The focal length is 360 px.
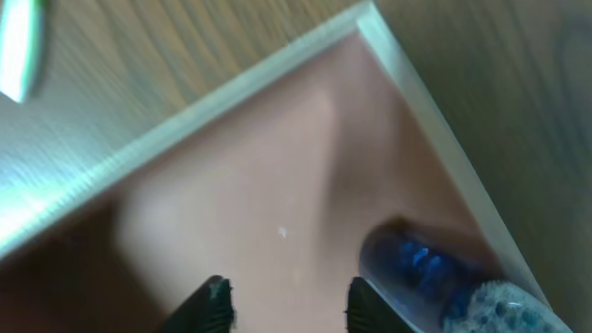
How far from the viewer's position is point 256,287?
21.0cm

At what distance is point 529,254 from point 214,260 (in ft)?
0.69

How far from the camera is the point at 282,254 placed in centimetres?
21.2

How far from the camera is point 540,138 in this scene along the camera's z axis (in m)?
0.25

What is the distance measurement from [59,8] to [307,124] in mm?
145

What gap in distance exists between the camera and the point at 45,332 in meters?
0.17

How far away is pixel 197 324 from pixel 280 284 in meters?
0.15

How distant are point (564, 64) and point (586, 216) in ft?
0.35

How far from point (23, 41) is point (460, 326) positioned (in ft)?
0.77

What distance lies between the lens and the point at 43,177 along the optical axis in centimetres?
18.5

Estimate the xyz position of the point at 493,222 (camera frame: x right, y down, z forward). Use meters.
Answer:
(0.131, 0.037, 0.242)

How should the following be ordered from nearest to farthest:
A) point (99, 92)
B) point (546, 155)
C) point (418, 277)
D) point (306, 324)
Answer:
1. point (418, 277)
2. point (99, 92)
3. point (306, 324)
4. point (546, 155)

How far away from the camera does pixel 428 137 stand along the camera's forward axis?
0.753ft

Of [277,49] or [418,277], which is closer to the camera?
[418,277]

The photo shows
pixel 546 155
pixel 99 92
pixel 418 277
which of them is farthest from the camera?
pixel 546 155

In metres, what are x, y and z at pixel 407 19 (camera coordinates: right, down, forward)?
(0.068, -0.090, 0.224)

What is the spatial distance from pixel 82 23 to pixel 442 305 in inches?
8.63

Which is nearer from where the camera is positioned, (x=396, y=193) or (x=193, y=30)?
(x=193, y=30)

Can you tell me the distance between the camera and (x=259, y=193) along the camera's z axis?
0.21m

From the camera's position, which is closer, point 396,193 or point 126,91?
point 126,91

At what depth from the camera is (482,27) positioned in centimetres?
23.4

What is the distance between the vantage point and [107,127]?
0.626ft

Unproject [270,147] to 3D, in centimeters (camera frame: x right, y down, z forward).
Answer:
(-1.5, -1.1, 20.9)
